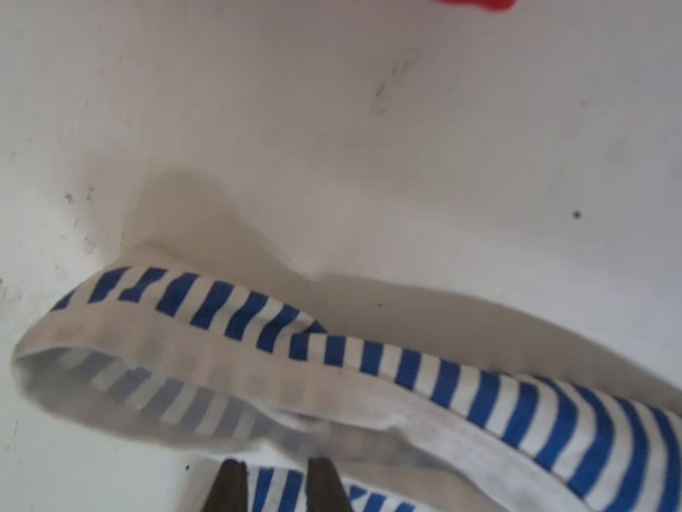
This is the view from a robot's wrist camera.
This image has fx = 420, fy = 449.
1. The spot at pixel 482,161 further away than the spot at pixel 264,481?
[a] Yes [b] No
b
2. Would you say the spot at pixel 61,200 lies more than 200mm from where the camera is?
[a] Yes [b] No
b
3. how far away is the spot at pixel 590,99 from the camera in this shot
[a] 57mm [b] 31mm [c] 106mm [d] 17mm
c
4. Report the point-to-point distance between the spot at pixel 590,99 and the spot at pixel 482,161.
[a] 26mm [b] 45mm
a
5. Quick one: depth of the spot at pixel 674,325?
[a] 177mm [b] 124mm [c] 363mm [d] 254mm
b
6. How far do you reckon the spot at pixel 416,451 is from the spot at pixel 61,200?
[a] 215mm [b] 37mm [c] 66mm [d] 120mm
d
7. Camera distance of the spot at pixel 416,451?
[a] 56mm [b] 238mm [c] 116mm [d] 27mm
c
